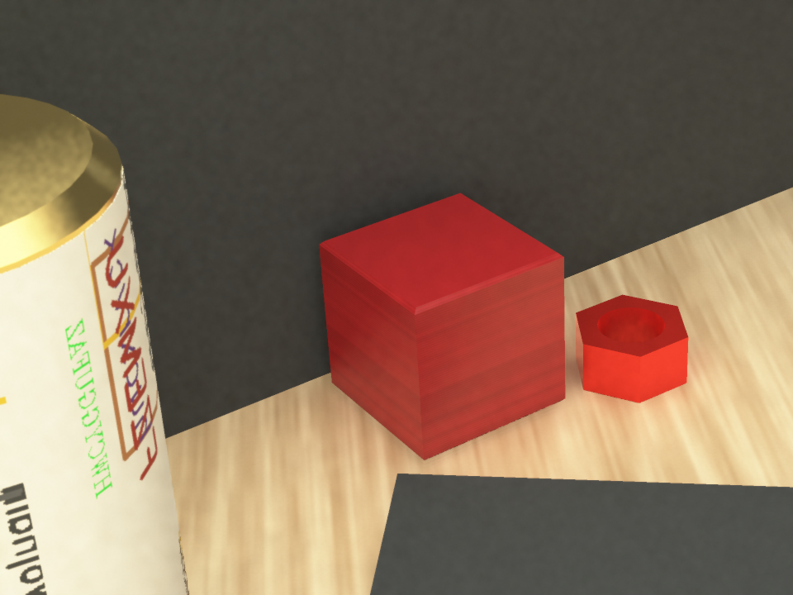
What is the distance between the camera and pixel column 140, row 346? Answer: 27.6 centimeters.
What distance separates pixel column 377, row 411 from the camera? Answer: 40.8 centimeters.
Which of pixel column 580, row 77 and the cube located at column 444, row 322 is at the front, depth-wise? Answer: The cube located at column 444, row 322.
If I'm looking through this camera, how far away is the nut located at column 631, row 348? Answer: 40.8 centimeters.
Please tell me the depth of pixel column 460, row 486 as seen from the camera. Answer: 38.2 centimeters.
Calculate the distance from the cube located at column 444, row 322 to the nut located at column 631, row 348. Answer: 5.4 centimeters.
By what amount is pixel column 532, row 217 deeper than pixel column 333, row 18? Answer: 6.1 centimeters.
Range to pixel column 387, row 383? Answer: 39.8 centimeters.
